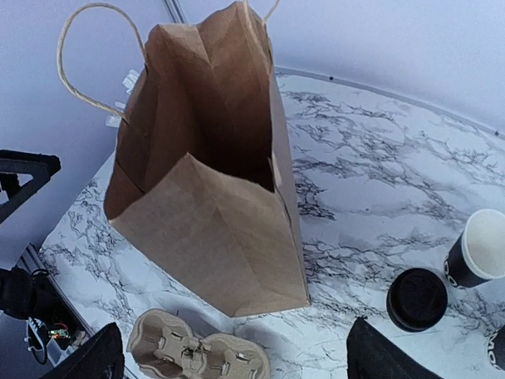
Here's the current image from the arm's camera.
Q: If you scanned the image starting at its left edge, which would you reach last, the brown pulp cup carrier or the black lid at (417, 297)?
A: the black lid
Q: Seen from the camera, does reaching the black cup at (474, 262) from its left put the hand between the brown pulp cup carrier and the black cup?
A: yes
Q: If the black cup and the brown pulp cup carrier swapped places, would the black cup end up farther from the camera than it is now?
A: yes
Q: Counting pixel columns from the left edge, does the black lid come before the middle column?
A: no
